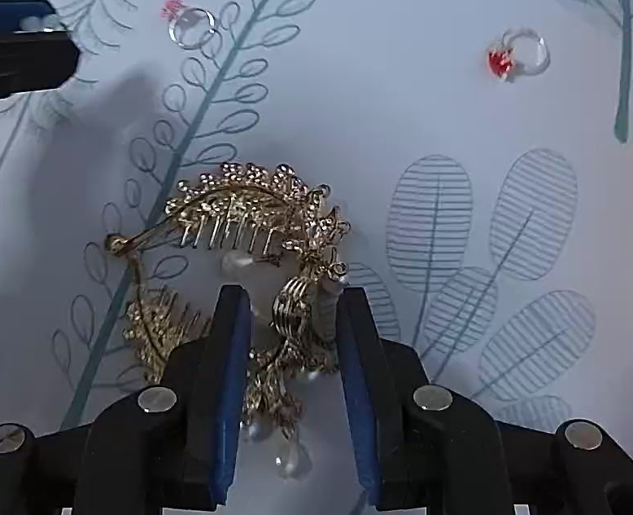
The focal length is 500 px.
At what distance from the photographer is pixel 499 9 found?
0.15m

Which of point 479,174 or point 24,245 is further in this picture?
point 24,245

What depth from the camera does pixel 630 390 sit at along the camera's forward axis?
11.4 cm

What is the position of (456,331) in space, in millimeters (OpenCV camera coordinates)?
(37, 20, 129)

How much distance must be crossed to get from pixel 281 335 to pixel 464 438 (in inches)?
2.80

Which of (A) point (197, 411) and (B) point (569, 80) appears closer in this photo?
(A) point (197, 411)

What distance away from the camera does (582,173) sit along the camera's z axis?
0.13 m

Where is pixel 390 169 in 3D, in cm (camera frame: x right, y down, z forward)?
(2.2, -2.5, 14.2)

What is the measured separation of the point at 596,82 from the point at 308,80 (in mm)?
95

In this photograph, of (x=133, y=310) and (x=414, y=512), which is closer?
(x=414, y=512)

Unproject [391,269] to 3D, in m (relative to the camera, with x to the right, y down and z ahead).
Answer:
(0.020, 0.003, 0.135)

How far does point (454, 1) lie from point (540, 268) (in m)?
0.09

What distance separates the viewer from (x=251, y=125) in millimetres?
154

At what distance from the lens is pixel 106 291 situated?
0.494ft

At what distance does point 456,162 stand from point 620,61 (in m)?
0.07

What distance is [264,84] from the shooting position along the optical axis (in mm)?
156

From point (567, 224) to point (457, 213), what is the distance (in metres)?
0.03

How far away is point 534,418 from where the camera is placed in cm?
11.9

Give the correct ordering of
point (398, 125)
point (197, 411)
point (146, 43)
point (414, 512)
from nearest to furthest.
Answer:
point (197, 411)
point (414, 512)
point (398, 125)
point (146, 43)

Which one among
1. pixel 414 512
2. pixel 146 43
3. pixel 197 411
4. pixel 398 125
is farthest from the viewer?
pixel 146 43

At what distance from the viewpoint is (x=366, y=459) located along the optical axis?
0.08m

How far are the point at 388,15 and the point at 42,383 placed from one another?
0.17 meters

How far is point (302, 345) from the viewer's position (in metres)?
0.13
